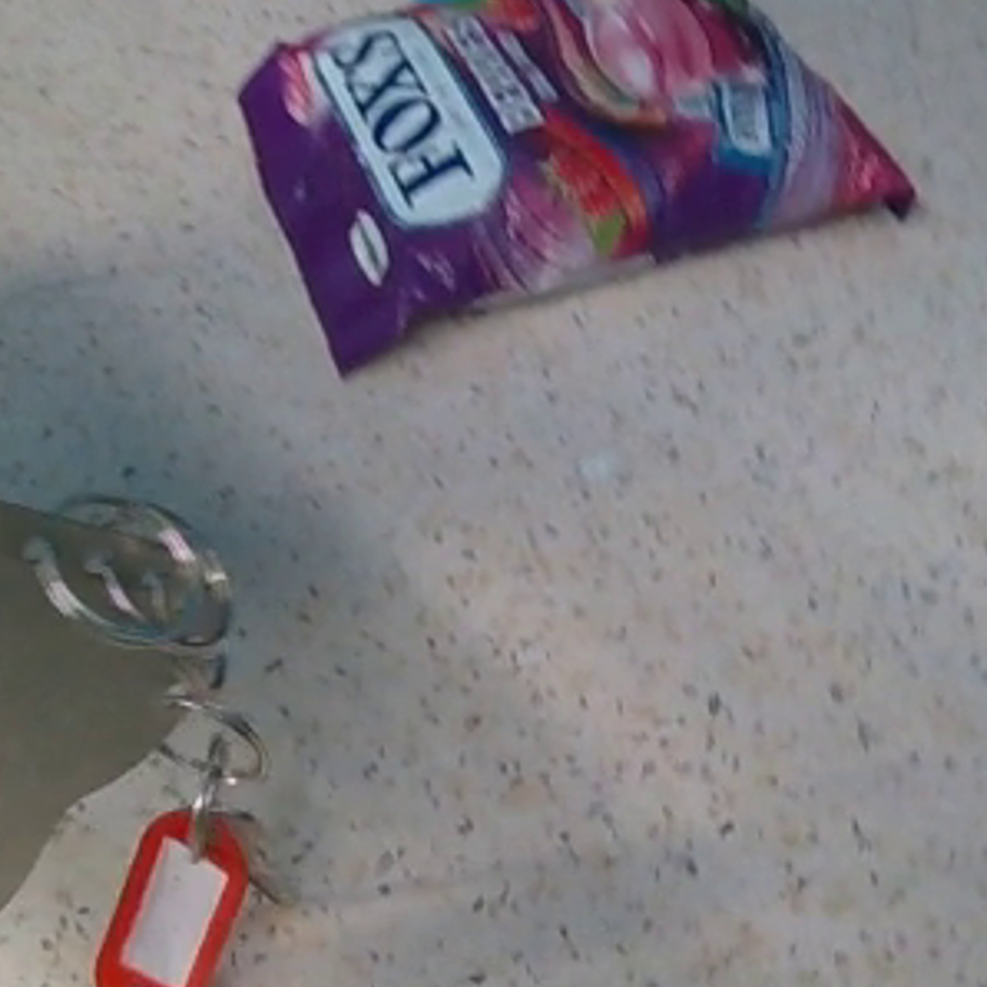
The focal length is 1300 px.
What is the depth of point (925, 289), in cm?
34.6
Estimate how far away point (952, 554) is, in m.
0.297
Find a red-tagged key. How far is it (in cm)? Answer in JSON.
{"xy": [180, 902], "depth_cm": 23.9}
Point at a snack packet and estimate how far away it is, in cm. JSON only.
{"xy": [594, 120], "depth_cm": 34.8}
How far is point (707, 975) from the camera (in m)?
0.247
